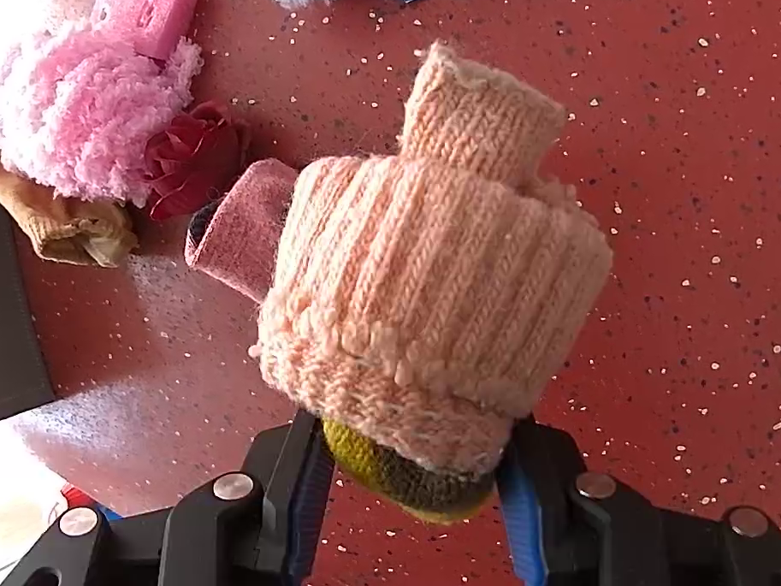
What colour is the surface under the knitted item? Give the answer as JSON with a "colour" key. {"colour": "red"}
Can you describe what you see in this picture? My black gripper is around a peach ribbed knitted item with something yellow and dark showing below it, over a speckled surface with a fluffy pink item, a flower and other soft things to the left.
Tell me the width of the item near 434,287 in the real world. 0.055 m
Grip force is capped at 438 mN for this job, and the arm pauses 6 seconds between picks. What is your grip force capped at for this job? 438 mN
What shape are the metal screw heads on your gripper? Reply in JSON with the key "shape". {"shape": "round"}
